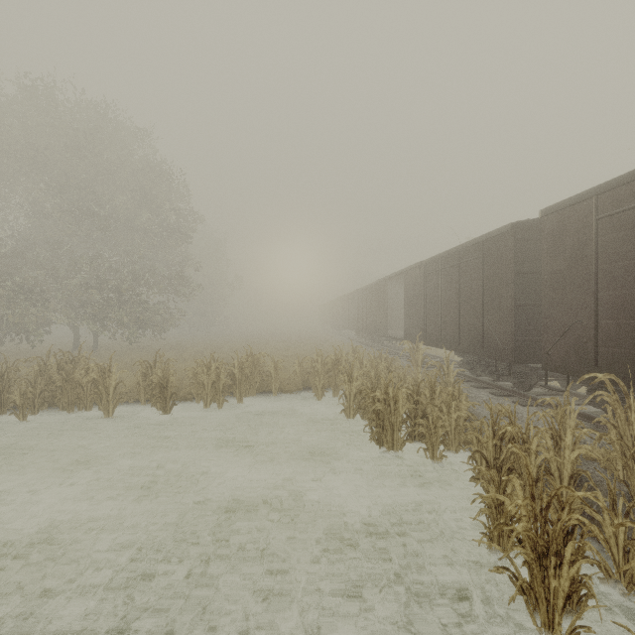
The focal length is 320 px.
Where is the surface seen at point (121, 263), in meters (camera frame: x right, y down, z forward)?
(-12.49, -3.45, 20.23)

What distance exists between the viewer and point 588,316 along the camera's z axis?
20.2 feet

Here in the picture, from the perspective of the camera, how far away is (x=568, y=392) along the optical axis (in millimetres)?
5598

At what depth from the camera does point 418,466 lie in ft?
23.7

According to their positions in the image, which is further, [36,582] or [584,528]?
[36,582]

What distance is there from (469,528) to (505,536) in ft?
3.54

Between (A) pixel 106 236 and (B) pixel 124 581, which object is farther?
(A) pixel 106 236

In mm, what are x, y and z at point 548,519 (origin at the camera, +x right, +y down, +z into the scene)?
(2444, 2139, 3363)

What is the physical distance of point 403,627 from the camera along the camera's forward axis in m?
3.53

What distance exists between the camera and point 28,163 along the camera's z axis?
66.5ft

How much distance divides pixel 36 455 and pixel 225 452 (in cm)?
454

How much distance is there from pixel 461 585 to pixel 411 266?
12.4 m

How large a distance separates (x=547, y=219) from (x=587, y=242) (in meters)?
1.23

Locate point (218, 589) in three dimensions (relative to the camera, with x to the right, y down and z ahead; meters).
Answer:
(-1.26, 3.48, 4.05)

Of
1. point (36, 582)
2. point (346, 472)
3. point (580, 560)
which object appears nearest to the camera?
point (580, 560)

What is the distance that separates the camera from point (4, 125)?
2019 cm

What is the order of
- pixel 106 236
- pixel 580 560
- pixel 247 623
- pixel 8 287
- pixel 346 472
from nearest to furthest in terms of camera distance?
pixel 580 560
pixel 247 623
pixel 346 472
pixel 8 287
pixel 106 236

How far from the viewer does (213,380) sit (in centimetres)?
1059

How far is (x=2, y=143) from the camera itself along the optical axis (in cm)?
1791

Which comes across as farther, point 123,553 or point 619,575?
point 123,553

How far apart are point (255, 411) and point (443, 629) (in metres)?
8.14

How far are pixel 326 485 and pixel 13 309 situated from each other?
19910 mm
